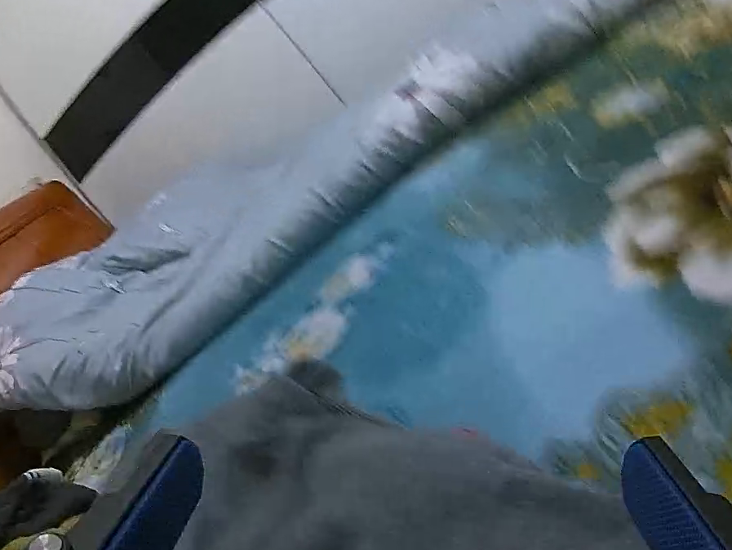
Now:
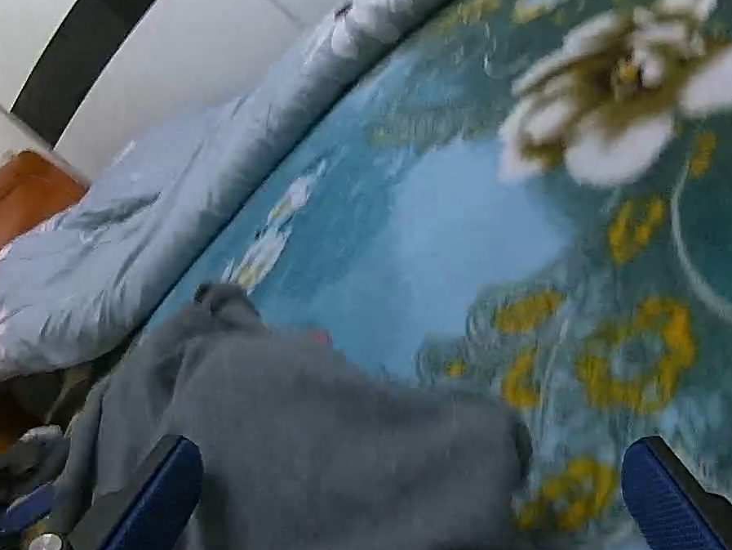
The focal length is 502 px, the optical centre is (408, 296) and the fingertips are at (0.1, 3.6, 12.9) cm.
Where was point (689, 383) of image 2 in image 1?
out of view
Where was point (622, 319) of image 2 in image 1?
out of view
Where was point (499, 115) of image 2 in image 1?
[598, 220]
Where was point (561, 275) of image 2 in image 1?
[689, 385]
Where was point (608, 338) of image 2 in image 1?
out of view
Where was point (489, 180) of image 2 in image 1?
[598, 285]
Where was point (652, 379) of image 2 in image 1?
out of view
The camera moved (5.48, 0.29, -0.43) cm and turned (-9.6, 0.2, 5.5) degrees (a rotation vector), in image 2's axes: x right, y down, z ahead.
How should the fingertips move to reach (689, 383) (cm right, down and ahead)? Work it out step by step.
Match in image 1: out of view, so can't triangulate
Estimated depth: about 12.1 cm
Right of the camera: about 7.7 cm
Down from the camera: about 2.4 cm
Offset = (right, down, depth) - fingertips = (7.7, 2.4, 12.1) - (0.1, 3.6, 12.9) = (7.6, -1.2, -0.8) cm
Between the fingers? no
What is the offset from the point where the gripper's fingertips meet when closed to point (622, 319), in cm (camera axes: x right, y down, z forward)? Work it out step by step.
Match in image 1: out of view, so can't triangulate
Estimated depth: about 14.8 cm
Right of the camera: about 6.7 cm
Down from the camera: about 0.7 cm
Offset = (right, down, depth) - fingertips = (6.7, 0.7, 14.8) - (0.1, 3.6, 12.9) = (6.6, -2.9, 1.9) cm
Between the fingers? no
